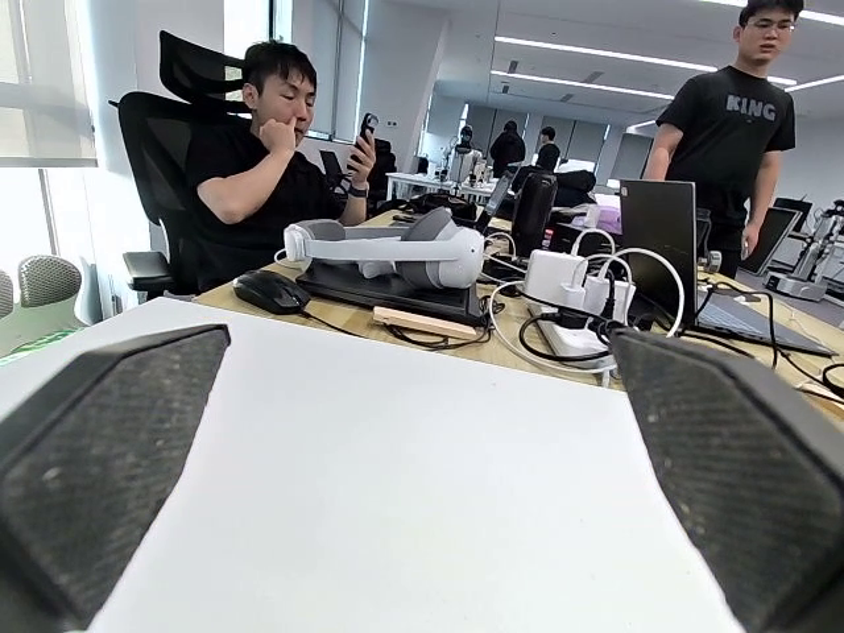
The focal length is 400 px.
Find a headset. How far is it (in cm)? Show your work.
Location: (435, 253)
Opposite edges: (285, 247), (483, 247)
Span in the image = 483 − 285 = 198 px
Actual span ≈ 28.3 cm
Distance from the camera = focal length × actual span / span in the image = 400 × 28.3 / 198 = 57.2 cm
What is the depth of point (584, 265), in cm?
55.2
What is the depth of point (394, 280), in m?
0.604
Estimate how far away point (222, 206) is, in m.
0.909
